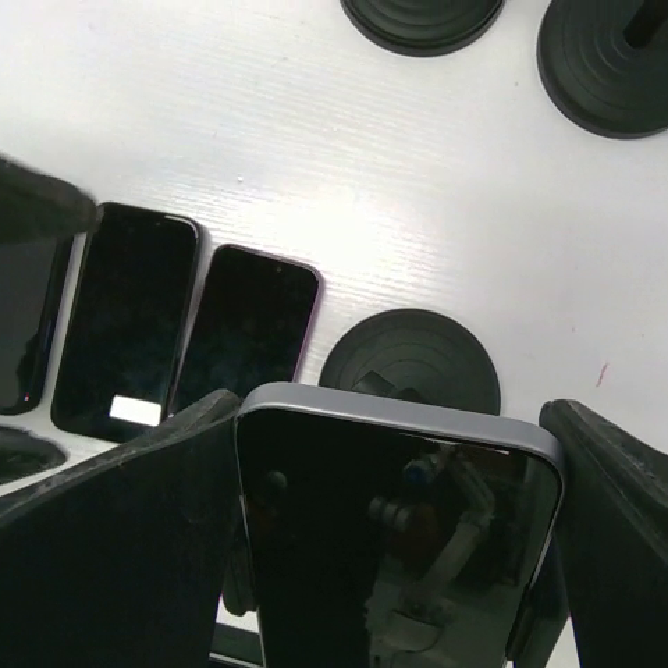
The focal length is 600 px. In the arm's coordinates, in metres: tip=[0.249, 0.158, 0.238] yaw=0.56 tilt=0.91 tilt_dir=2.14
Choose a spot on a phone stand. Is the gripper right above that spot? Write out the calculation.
Phone stand: pixel (625, 49)
Where the gripper would land: (395, 405)
Gap right in the picture ≈ 0.135 m
Gap up in the picture ≈ 0.201 m
Picture right, in the arm's axes = (cos(yaw), sin(yaw)) = (cos(0.56), sin(0.56)) = (0.847, 0.531)
Picture up, in the arm's axes = (-sin(yaw), cos(yaw)) = (-0.531, 0.847)
Move = gap right × picture right + gap up × picture up = 0.135 × (0.847, 0.531) + 0.201 × (-0.531, 0.847) = (0.008, 0.242) m
Target = tip + move = (0.249, 0.158) + (0.008, 0.242) = (0.257, 0.400) m
Distance to move = √(0.008² + 0.242²) = 0.242 m
Lined up (within 0.02 m)? 0.242 ≥ 0.02, so no
